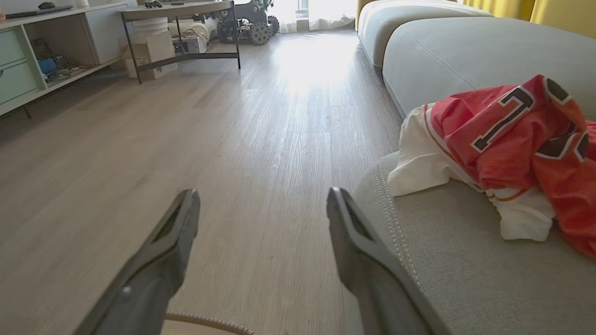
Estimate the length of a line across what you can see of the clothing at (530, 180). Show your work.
Actual span ≈ 13.1 cm
Edges: (508, 238), (565, 91)
Span in the image = √((565 - 508)² + (238 - 91)²) = 158 px
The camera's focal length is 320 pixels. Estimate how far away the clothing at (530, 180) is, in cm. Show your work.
Depth = focal length × actual span / span in the image = 320 × 13.1 / 158 = 26.5 cm
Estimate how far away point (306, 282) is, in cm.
70.6
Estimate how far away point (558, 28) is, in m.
1.095
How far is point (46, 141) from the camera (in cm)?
157.1
